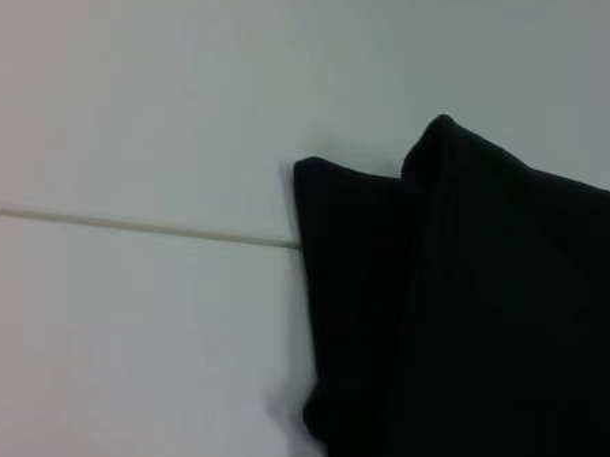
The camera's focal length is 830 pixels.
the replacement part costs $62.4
### Is point [391, 162] farther from the camera than point [484, 366], or is it the other way around?
Point [391, 162].

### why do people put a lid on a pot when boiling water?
it traps the heat so the water boils faster.

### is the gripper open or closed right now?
can't tell, since no gripper is visible in the photo.

### Figure out whether point [473, 200] or point [534, 142] is nearer the camera.
Point [473, 200].

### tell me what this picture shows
a piece of black fabric lies on a plain white surface that has a thin seam running across the left side.

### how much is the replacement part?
$62.4

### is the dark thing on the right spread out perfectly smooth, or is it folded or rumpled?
it looks folded or rumpled, with a raised bit along its edge.

